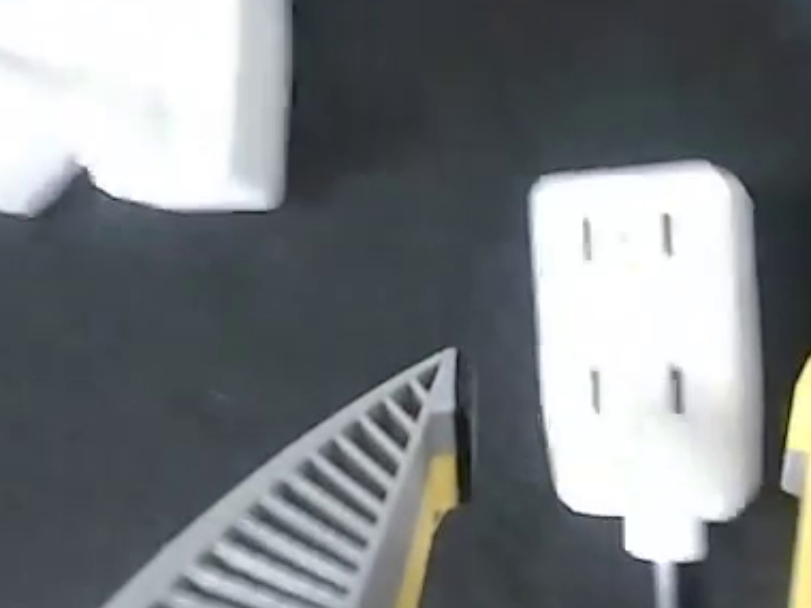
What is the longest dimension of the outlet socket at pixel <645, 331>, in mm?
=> 66
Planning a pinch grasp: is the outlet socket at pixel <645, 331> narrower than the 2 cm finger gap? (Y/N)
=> N
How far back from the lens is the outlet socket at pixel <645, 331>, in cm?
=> 13.4
